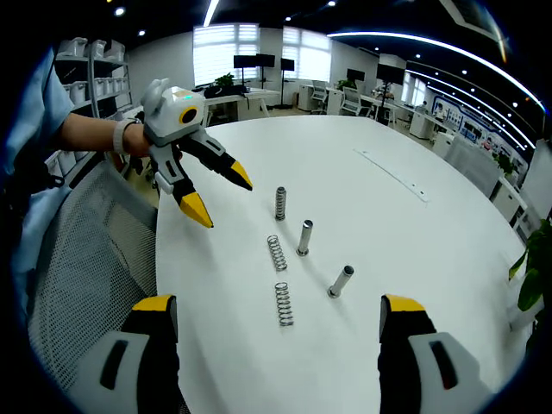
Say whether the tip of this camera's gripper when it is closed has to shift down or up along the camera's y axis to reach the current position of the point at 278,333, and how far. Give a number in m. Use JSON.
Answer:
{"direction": "down", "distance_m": 0.073}

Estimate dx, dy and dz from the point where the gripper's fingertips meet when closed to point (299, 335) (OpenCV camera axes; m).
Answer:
(0.019, 0.076, 0.046)

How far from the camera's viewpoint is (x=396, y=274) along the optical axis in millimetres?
225

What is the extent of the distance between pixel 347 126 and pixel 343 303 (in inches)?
32.58

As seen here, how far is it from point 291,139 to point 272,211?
0.369 m

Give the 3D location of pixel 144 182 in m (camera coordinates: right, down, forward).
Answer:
(-1.666, -0.388, 1.781)

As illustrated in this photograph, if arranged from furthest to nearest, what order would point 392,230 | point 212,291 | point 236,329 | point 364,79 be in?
point 364,79, point 392,230, point 212,291, point 236,329

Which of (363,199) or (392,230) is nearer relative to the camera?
(392,230)

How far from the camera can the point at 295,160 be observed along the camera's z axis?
463 millimetres

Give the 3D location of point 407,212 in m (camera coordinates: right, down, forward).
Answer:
(0.279, -0.003, 0.327)

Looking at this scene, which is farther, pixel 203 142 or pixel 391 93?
pixel 391 93

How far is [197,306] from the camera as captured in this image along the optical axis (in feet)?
0.623

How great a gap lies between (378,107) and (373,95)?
64.0cm

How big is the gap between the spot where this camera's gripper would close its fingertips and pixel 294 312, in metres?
0.088

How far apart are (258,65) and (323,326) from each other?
4.768 m

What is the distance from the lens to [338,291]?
0.648ft

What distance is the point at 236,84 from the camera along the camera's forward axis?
11.589 feet

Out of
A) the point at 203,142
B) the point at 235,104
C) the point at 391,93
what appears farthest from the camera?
the point at 391,93

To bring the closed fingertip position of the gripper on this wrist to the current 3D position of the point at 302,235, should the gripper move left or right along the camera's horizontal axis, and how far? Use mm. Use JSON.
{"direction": "right", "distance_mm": 25}

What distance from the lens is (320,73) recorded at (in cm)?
397.5

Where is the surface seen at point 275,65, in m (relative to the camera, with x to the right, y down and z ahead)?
(-0.099, -3.787, 3.508)

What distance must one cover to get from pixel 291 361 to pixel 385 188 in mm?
409

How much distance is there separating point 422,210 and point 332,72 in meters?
5.633

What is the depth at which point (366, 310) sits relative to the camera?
19.0 cm

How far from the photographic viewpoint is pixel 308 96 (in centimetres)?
384.6

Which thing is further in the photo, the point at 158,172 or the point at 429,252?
the point at 429,252

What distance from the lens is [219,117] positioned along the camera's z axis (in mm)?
3045
